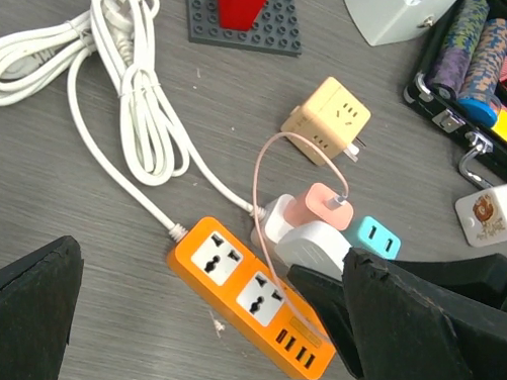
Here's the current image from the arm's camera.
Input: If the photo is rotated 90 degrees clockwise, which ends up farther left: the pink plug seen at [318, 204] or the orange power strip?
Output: the orange power strip
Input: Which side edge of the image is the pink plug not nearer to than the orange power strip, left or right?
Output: left
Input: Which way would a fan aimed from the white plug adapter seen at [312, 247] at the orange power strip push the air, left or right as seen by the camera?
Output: left
